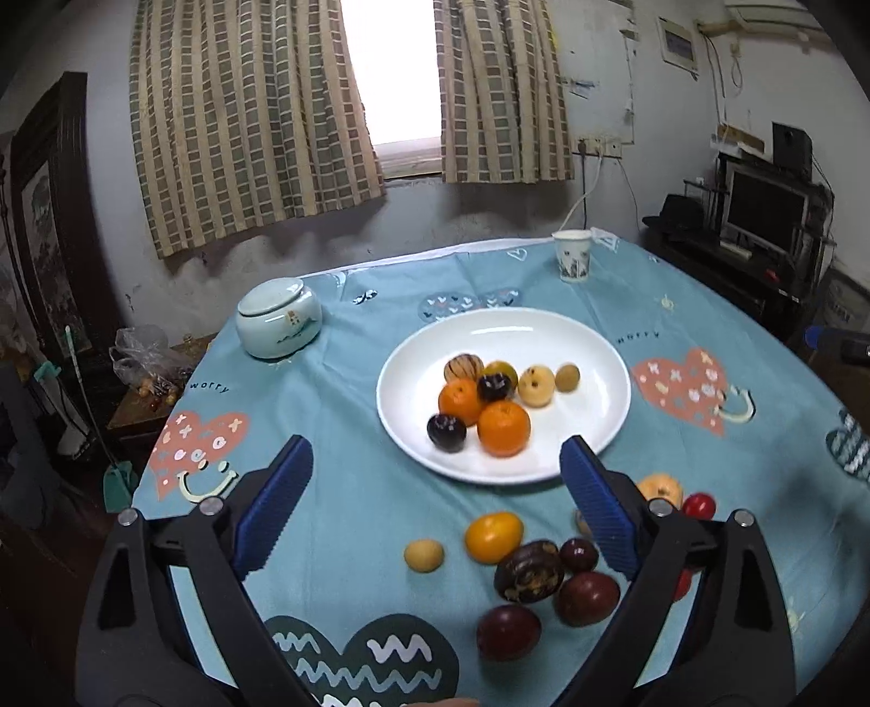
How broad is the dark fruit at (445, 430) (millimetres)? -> Approximately 33 millimetres.
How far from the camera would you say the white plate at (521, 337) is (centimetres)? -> Its depth is about 40.8 centimetres.
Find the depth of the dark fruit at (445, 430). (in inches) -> The dark fruit at (445, 430) sits about 10.8 inches away.
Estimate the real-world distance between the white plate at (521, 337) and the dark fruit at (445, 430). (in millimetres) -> Around 185 millimetres.
